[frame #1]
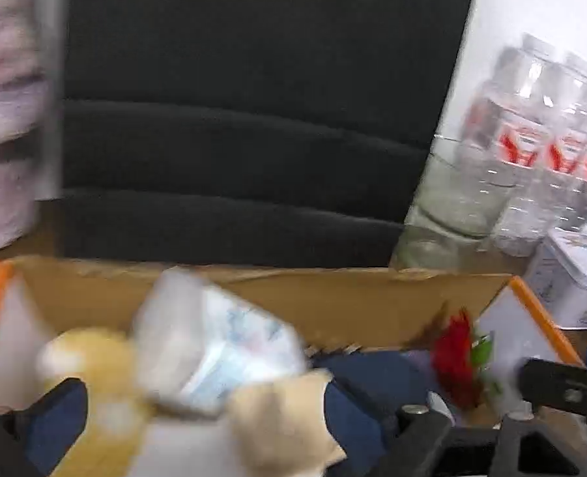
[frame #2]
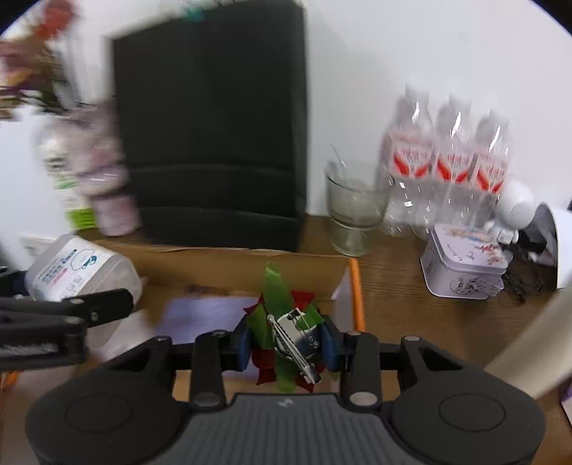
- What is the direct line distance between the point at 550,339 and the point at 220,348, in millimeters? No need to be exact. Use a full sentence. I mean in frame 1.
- The point at 550,339 and the point at 220,348 are 214 mm apart.
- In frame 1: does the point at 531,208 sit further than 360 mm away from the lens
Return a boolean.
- True
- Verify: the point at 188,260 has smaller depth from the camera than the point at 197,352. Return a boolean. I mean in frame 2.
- False
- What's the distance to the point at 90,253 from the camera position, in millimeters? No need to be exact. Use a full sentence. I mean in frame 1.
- Seen from the camera, the point at 90,253 lies at a depth of 333 mm.
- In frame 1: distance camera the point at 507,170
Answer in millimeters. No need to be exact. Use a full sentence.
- The point at 507,170 lies at roughly 436 mm from the camera.
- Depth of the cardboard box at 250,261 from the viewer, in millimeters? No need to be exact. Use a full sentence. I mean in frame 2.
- The photo places the cardboard box at 250,261 at a depth of 270 mm.
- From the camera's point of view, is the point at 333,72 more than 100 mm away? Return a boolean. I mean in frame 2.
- True
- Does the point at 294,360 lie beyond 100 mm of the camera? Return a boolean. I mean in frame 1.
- True
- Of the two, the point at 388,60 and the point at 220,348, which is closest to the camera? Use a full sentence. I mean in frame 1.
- From the camera's viewpoint, the closer of the point at 388,60 and the point at 220,348 is the point at 220,348.
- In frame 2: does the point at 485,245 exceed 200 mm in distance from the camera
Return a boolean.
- True
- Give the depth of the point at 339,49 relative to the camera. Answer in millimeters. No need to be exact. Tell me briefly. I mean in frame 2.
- The scene depth at the point at 339,49 is 258 mm.
